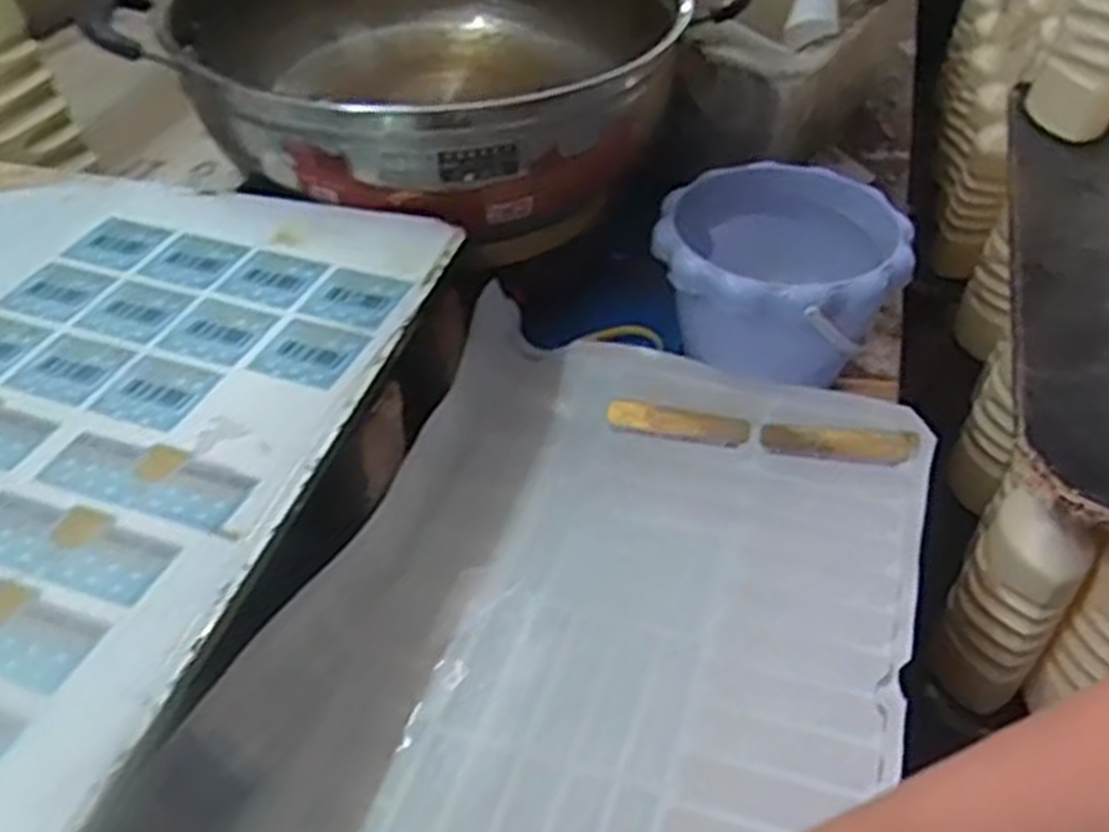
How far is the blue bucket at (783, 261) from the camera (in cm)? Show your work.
Edges: (651, 251), (914, 251)
Real span ≈ 17.4 cm
Span in pixels = 914 - 651 = 263 px
Focal length ≈ 980 px
Depth = focal length * real span / span in pixels = 980 * 17.4 / 263 = 64.8 cm
